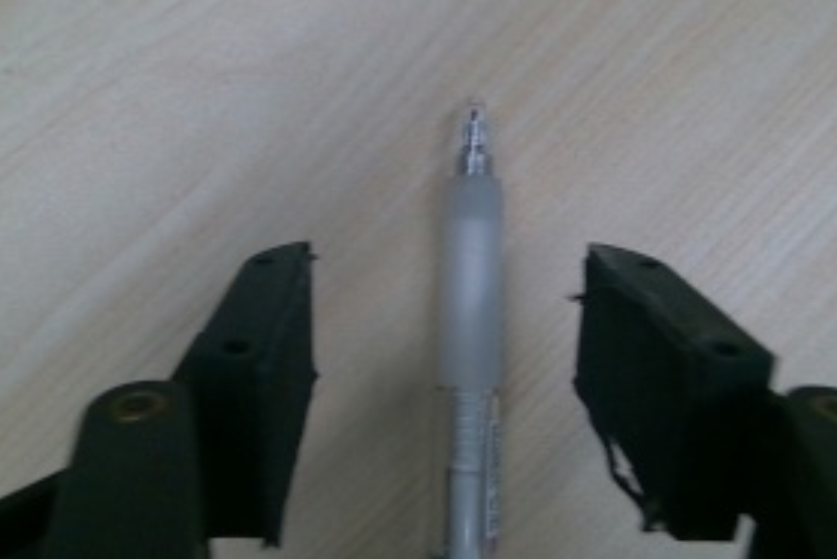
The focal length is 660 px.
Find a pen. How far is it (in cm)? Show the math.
Pixel: (469, 352)
Edge pixels: (439, 364), (500, 364)
Size in the image = 500 - 439 = 61 px
True size ≈ 1.1 cm
Depth = focal length × true size / size in the image = 660 × 1.1 / 61 = 11.9 cm
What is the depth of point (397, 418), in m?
0.125
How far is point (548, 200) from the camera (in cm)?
12.9
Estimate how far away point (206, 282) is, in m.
0.128
